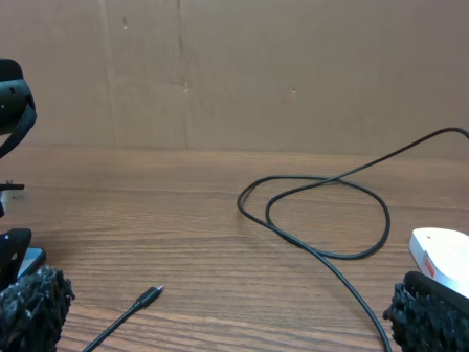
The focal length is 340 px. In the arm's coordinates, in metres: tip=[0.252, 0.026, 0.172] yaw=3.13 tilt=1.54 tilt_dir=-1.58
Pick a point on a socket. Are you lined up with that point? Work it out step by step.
Socket: at (465, 258)
Spot straight below the gripper: below the image
Gap right in the image ~ 0.207 m
Gap up in the image ~ 0.172 m
Image right, in the arm's axes = (cos(yaw), sin(yaw)) = (cos(3.13), sin(3.13)) = (-1.000, 0.012)
Image up, in the arm's axes = (-sin(yaw), cos(yaw)) = (-0.012, -1.000)
Move = gap right * image right + gap up * image up = 0.207 * (-1.000, 0.012) + 0.172 * (-0.012, -1.000) = (-0.209, -0.170) m
Goal = tip + move = (0.252, 0.026) + (-0.209, -0.170) = (0.043, -0.144) m
Length of the move = sqrt((-0.209)**2 + (-0.170)**2) = 0.269 m
Lined up (within 0.02 m)? 0.269 >= 0.02, so no
